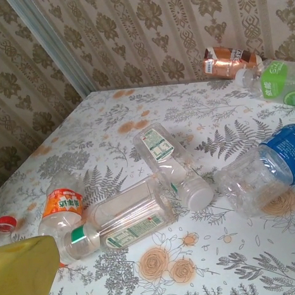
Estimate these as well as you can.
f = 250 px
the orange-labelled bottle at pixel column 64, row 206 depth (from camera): 38 cm
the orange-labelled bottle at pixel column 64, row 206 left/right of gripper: Left
